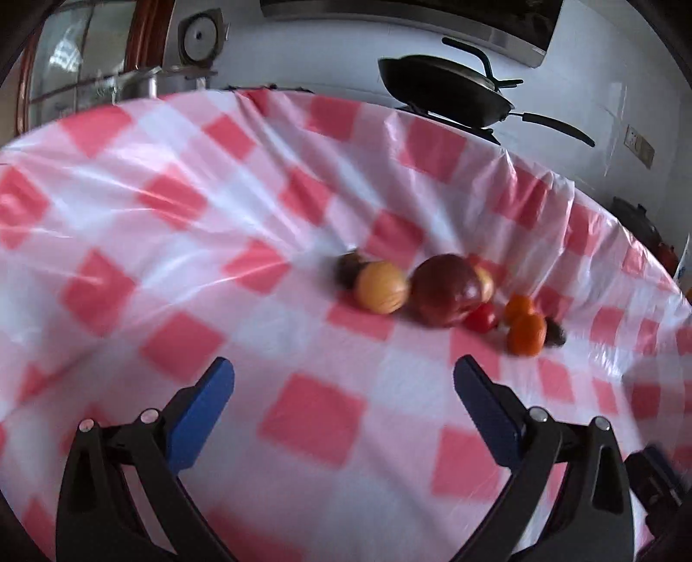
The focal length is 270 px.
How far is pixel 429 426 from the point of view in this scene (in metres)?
0.158

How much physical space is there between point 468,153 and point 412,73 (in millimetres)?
292

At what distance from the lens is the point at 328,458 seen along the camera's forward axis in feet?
0.434

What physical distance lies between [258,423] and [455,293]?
0.176 meters

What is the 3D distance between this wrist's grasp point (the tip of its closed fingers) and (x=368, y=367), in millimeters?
69

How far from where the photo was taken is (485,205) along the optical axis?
0.237m

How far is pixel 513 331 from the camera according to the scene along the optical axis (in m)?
0.222

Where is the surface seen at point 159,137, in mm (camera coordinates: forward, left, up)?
(163, 162, 129)

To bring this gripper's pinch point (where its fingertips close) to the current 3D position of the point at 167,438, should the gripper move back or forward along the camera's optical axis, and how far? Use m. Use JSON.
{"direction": "back", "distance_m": 0.076}

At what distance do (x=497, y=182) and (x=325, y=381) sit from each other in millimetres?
239

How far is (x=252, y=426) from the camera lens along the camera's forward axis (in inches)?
5.44

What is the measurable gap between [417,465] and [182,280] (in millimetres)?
220

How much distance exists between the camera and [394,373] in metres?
0.190

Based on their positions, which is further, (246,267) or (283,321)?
(246,267)

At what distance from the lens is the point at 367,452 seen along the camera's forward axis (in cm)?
13.9

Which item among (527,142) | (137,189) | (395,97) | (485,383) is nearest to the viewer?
(485,383)

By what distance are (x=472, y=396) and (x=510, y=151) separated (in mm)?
237

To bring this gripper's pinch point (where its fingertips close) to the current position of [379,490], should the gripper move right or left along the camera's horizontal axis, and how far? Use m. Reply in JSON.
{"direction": "right", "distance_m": 0.020}

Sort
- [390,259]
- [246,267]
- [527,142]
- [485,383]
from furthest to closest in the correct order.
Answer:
[527,142]
[390,259]
[246,267]
[485,383]

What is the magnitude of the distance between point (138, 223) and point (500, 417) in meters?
0.248

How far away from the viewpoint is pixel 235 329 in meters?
0.193

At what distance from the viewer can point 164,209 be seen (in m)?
0.176

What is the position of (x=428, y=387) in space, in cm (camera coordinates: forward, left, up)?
(18.5, -6.3, -7.8)

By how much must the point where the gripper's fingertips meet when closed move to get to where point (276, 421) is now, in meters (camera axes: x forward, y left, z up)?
(0.014, 0.042, -0.050)

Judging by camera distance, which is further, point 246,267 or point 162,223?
point 246,267

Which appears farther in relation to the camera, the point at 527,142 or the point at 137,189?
the point at 527,142

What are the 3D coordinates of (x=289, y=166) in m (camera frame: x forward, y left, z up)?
(0.271, 0.061, 0.131)
